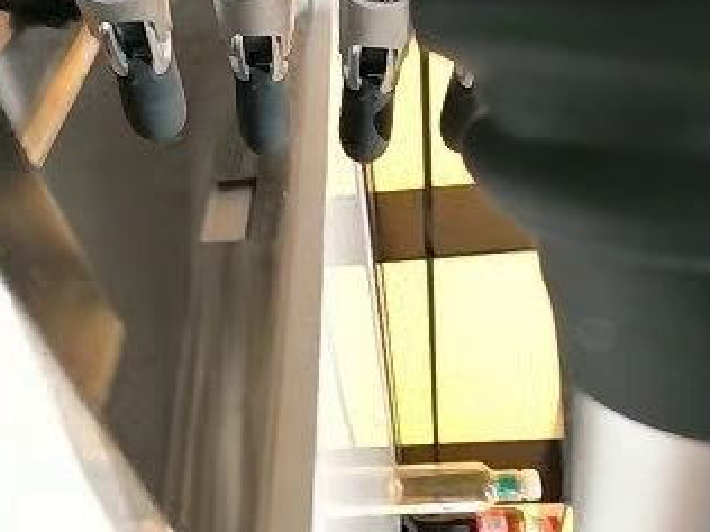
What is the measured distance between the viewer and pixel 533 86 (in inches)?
2.45

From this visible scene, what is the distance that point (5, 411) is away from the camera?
8.5cm

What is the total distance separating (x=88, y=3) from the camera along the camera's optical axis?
140 mm

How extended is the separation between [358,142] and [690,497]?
5.89 inches

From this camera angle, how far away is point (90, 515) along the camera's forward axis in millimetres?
103

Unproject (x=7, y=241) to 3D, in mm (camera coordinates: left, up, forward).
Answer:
(47, 3, 93)

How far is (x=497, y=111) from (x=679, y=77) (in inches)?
0.64

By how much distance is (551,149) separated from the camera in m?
0.064

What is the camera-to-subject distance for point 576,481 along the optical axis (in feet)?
0.276

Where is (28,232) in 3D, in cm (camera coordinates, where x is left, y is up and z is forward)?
(4.7, 0.5, 10.0)

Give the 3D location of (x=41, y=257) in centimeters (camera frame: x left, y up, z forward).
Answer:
(4.7, 0.1, 10.2)

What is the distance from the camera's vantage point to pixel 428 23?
68 mm

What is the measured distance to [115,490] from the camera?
112 mm

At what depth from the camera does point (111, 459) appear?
0.369ft
